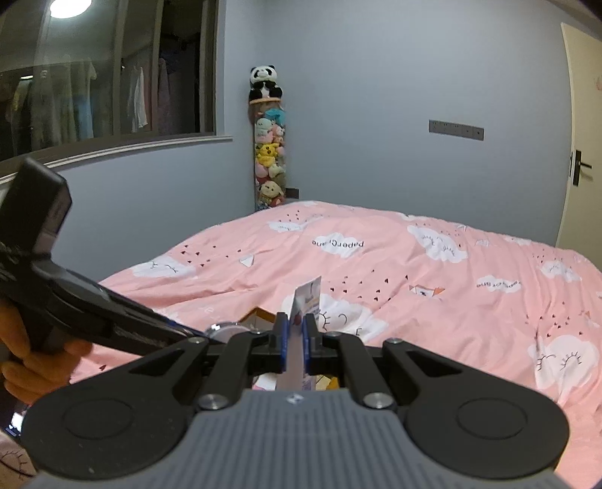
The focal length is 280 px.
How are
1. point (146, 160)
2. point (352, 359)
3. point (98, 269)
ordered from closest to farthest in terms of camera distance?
point (352, 359) → point (98, 269) → point (146, 160)

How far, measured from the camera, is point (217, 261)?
788 mm

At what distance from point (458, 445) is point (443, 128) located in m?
2.174

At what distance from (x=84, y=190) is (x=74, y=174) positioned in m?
0.104

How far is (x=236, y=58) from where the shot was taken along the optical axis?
187.1cm

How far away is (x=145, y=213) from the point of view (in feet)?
4.918

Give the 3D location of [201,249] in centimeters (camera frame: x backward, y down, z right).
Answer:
(-86.2, -1.4, -30.2)

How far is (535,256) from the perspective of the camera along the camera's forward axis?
2.731 feet

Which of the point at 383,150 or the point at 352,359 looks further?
the point at 383,150

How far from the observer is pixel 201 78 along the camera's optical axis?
186.0 centimetres

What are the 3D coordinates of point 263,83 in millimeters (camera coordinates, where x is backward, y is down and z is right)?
(-2025, -1420, -274)

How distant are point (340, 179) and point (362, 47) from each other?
114.2 centimetres

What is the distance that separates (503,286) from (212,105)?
2.235m

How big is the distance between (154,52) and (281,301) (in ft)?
6.263

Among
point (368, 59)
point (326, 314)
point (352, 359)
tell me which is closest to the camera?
point (352, 359)

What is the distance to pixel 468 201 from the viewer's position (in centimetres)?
176.2

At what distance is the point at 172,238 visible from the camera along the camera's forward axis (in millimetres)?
1713

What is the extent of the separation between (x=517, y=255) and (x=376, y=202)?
1.371m

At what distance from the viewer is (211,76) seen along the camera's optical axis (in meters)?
1.878

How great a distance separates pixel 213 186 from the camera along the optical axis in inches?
77.85

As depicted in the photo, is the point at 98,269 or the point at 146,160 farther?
the point at 146,160

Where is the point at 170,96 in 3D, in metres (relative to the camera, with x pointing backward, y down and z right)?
(-1.903, -1.303, -1.042)

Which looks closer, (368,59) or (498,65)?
(498,65)
